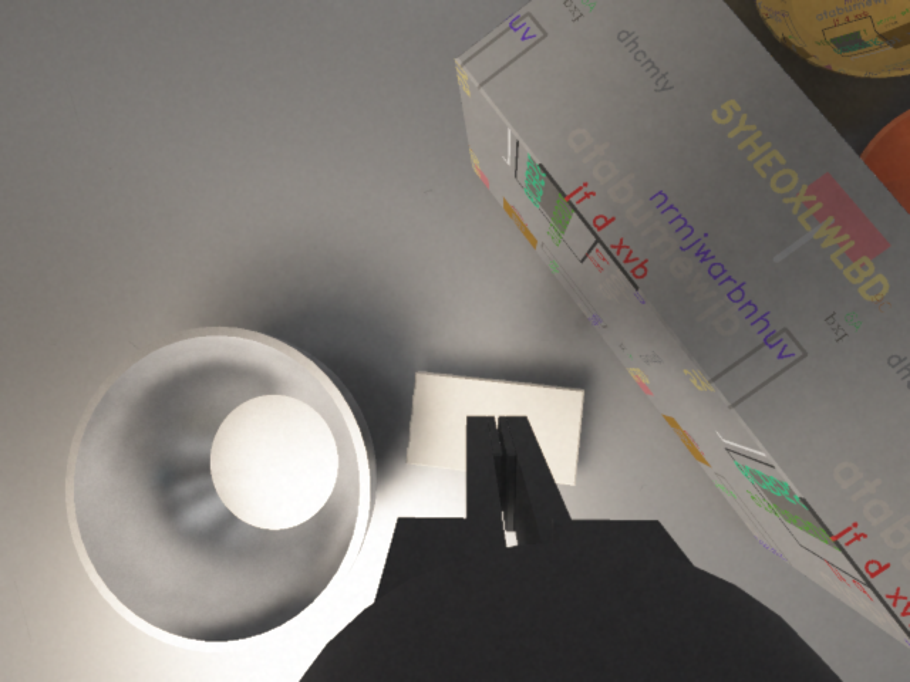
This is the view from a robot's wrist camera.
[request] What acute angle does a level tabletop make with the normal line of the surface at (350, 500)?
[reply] ~40 degrees.
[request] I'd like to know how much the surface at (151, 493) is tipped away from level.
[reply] ~56 degrees.
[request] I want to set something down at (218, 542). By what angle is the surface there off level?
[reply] ~47 degrees.
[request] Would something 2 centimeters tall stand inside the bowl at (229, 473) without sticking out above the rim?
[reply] Yes.
